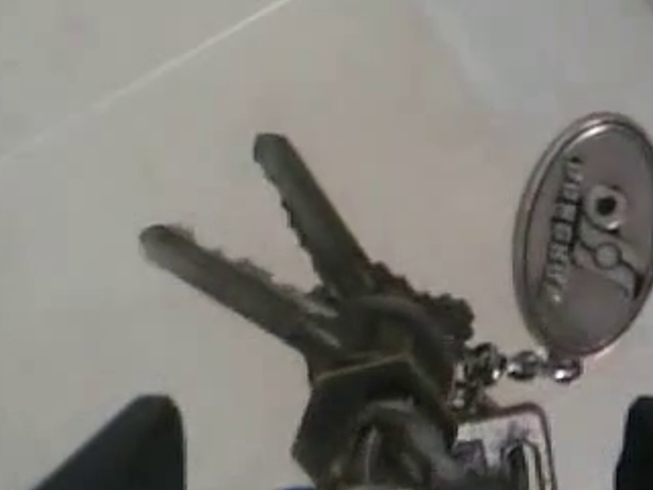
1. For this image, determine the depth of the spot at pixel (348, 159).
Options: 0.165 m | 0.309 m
0.309 m
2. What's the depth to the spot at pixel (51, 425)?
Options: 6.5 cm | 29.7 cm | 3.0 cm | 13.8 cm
29.7 cm
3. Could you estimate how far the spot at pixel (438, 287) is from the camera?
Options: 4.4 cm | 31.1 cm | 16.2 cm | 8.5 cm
31.1 cm
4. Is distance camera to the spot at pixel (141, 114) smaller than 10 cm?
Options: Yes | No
No
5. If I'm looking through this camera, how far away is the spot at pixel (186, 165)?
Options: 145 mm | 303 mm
303 mm
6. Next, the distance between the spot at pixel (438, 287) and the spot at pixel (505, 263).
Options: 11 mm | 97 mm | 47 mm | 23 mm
23 mm
